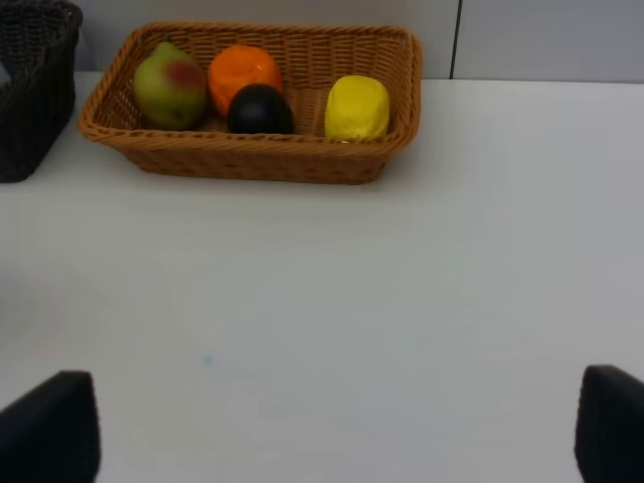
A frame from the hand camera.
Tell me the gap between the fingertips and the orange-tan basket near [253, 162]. about 16.6in
